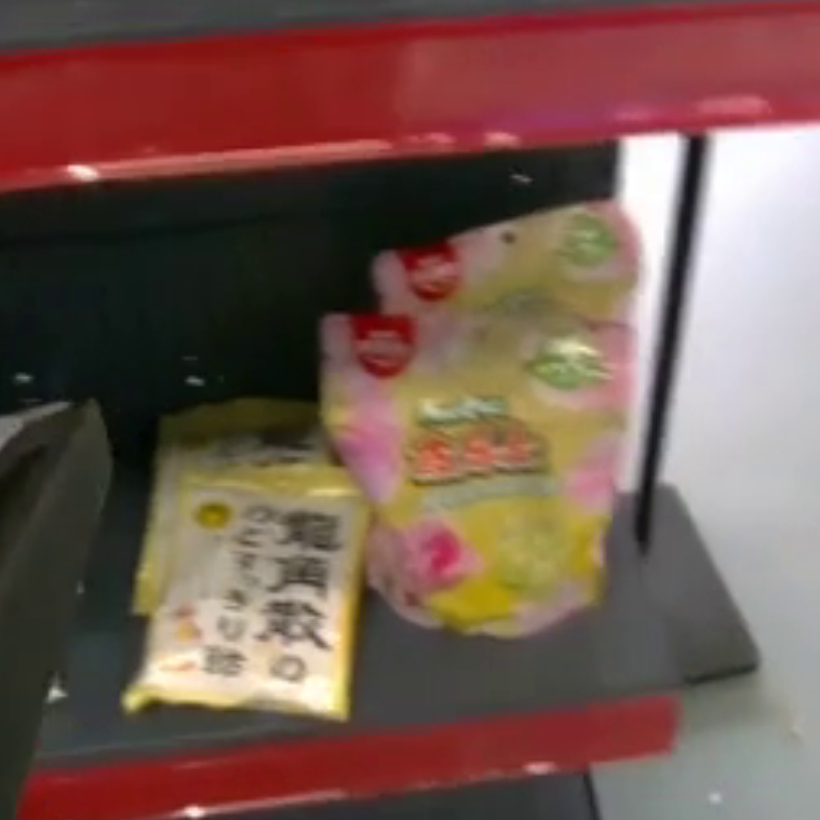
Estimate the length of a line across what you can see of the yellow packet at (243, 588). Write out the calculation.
True size ≈ 12.0 cm
Opposite edges: (168, 581), (358, 599)
Size in the image = √((358 − 168)² + (599 − 581)²) = 191 px
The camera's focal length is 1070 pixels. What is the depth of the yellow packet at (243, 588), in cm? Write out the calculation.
Depth = focal length × true size ÷ size in the image = 1070 × 12.0 ÷ 191 = 67.2 cm
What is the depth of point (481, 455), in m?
0.597
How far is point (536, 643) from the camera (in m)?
0.661
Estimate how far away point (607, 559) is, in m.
0.704
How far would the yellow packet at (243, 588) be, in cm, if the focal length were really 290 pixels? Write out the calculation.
Depth = focal length × true size ÷ size in the image = 290 × 12.0 ÷ 191 = 18.2 cm
